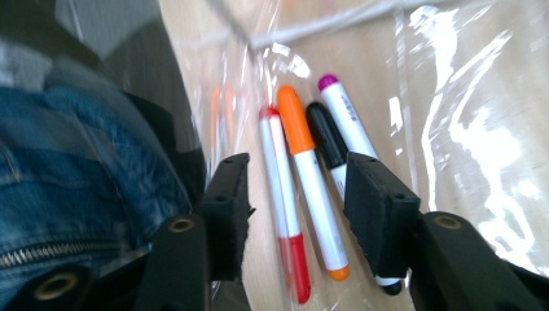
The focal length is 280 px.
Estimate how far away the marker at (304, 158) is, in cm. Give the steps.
True span ≈ 13.4 cm
Edges: (284, 86), (340, 280)
Apparent span = √((340 − 284)² + (280 − 86)²) = 202 px
Distance = focal length × true span ÷ apparent span = 280 × 13.4 ÷ 202 = 18.6 cm
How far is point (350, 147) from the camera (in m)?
0.182
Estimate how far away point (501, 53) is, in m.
0.179
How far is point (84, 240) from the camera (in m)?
0.192
